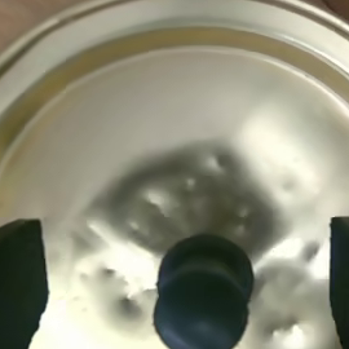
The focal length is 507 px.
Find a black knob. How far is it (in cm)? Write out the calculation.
Pixel: (203, 295)
Edge pixels: (156, 291), (249, 303)
Apparent size = sqrt((249 - 156)^2 + (303 - 291)^2) = 94 px
Real size ≈ 2.1 cm
Distance = focal length * real size / apparent size = 507 * 2.1 / 94 = 11.3 cm
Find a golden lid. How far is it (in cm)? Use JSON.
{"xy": [207, 115], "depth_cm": 14.9}
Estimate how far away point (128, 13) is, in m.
0.142
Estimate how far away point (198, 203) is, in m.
0.146
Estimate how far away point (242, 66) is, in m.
0.151
